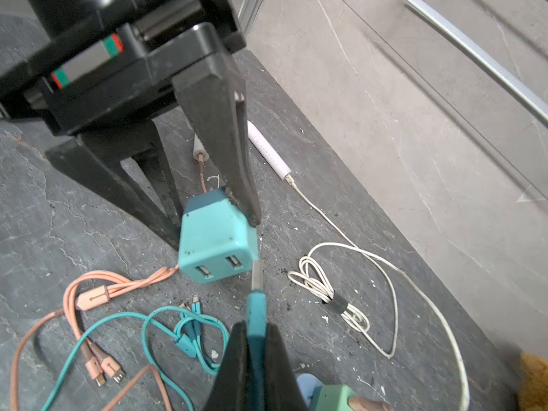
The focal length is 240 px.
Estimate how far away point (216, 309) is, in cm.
27.2
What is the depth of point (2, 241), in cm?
21.3
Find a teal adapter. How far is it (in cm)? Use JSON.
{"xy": [219, 239], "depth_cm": 12.2}
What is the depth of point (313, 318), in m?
0.326
